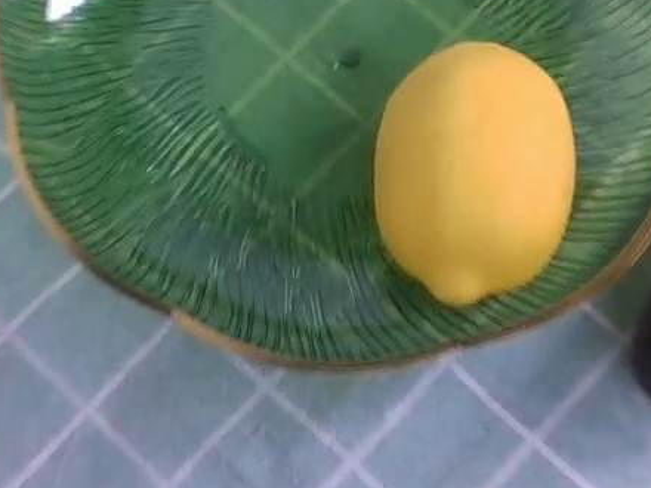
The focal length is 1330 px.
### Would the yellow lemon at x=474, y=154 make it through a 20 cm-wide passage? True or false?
true

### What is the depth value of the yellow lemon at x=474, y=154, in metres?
0.404 m

